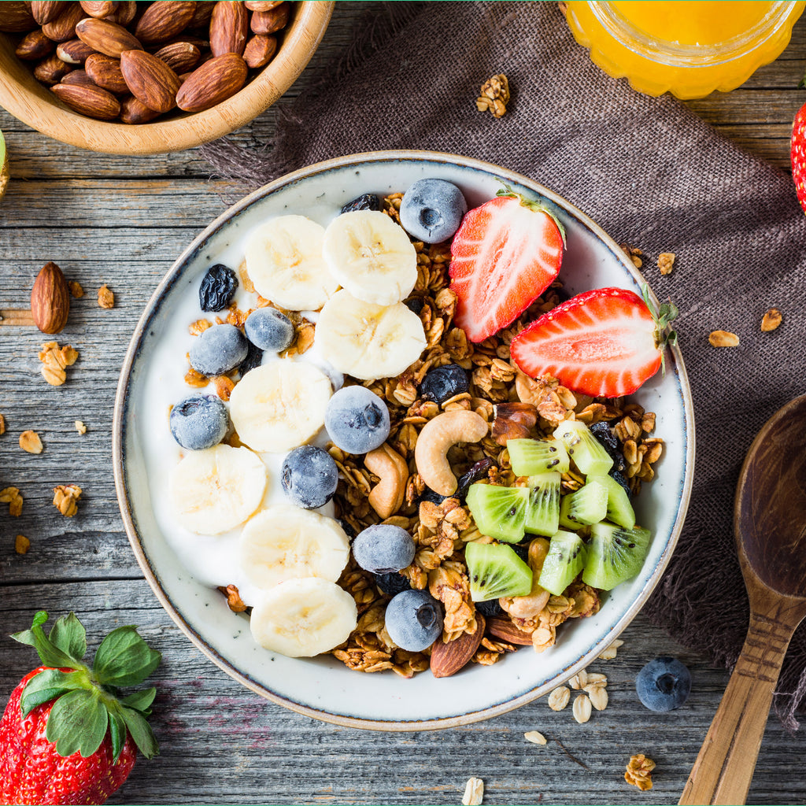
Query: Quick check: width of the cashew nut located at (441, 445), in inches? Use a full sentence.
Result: Width-wise, the cashew nut located at (441, 445) comes in at 0.6 inches.
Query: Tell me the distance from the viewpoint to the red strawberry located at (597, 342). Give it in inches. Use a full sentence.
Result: The red strawberry located at (597, 342) sits 12.3 inches from the camera.
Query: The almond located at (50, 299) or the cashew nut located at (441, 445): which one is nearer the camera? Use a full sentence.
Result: For the almond located at (50, 299) versus the cashew nut located at (441, 445), closer to the camera is the cashew nut.
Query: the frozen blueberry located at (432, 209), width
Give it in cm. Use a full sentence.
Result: The frozen blueberry located at (432, 209) measures 1.9 centimetres across.
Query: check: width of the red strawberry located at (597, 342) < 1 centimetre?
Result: no
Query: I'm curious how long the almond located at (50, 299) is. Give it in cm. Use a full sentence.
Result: In real life, the almond located at (50, 299) is about 2.4 centimetres long.
